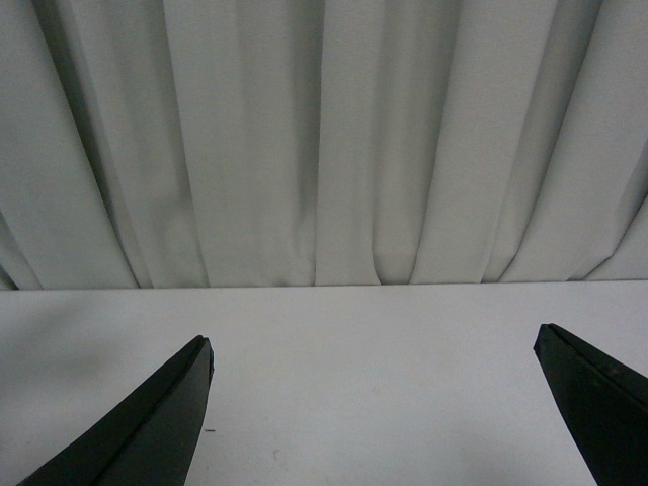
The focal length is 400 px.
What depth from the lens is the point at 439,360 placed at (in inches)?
17.27

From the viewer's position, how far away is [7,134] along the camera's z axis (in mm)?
417

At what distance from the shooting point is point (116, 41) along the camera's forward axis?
371 millimetres

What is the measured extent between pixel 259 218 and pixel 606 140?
0.383 metres

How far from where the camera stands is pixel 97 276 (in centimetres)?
54.6

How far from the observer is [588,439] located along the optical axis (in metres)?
0.082

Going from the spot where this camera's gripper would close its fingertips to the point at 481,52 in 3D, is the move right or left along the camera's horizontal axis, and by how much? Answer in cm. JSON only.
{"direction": "right", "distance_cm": 13.5}

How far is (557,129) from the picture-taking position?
0.429 m

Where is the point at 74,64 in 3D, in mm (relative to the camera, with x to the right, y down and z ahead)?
(-255, -187, 407)

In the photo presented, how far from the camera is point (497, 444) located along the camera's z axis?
13.90 inches

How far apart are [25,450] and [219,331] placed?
0.205m

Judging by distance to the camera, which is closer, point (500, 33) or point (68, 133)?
point (500, 33)

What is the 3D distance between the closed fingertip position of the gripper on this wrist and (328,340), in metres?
0.378

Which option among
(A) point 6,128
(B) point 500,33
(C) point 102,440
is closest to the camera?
(C) point 102,440

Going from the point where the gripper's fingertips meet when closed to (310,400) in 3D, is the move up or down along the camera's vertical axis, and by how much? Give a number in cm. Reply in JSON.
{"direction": "down", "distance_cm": 12.8}

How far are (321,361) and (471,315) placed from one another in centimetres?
20.1

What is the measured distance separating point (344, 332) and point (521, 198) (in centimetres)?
26.3

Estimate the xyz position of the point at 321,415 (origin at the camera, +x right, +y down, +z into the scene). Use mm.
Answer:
(-3, 159, 381)

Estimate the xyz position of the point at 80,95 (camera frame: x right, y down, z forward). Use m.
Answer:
(-0.257, -0.161, 0.422)

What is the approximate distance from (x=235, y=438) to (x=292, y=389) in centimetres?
7.3

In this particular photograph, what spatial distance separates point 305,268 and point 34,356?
0.329 meters

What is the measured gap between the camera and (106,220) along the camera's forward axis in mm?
494

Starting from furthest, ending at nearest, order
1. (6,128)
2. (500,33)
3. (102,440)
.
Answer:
(6,128), (500,33), (102,440)

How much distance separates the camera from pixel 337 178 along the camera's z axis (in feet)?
1.451

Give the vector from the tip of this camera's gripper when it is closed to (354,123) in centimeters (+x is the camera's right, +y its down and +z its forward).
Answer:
(2.3, -14.8, 30.4)

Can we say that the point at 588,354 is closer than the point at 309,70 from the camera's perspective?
Yes
